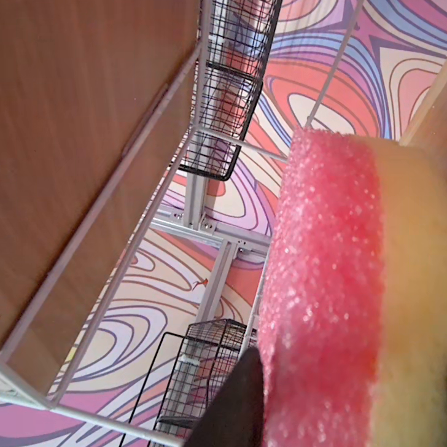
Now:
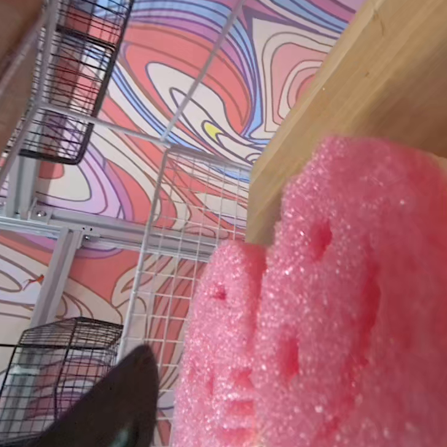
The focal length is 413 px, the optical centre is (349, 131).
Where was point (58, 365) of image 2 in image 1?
[212, 360]
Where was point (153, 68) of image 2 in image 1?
[293, 98]
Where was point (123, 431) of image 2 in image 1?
on the gripper
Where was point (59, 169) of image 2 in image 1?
[222, 188]
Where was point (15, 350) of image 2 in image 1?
[183, 340]
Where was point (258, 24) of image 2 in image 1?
[385, 52]
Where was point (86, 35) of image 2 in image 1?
[240, 71]
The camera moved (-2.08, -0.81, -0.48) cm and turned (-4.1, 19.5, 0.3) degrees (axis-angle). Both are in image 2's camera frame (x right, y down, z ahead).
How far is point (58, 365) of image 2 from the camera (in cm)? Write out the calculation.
Same point in image 1: (212, 360)
Lens distortion: small, but non-square pixels can throw off triangulation
Depth ≈ 61.2 cm
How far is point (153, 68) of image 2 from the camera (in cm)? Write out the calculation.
Same point in image 1: (293, 98)
Lens distortion: small
With the camera's turn undone = (293, 98) rotated by (4.1, -19.5, -0.3) degrees = (135, 63)
Disparity in x = 135 - 153 = -18 px
Pixels from centre = 135 - 349 = -214 px
Depth = (focal length * move right - pixels from centre * move ahead) / disparity = (413 * (-2.08) - (-214) * (-0.48)) / (-18) = (-859.04 - 102.72) / (-18) = -961.76 / (-18) = 53.4 cm
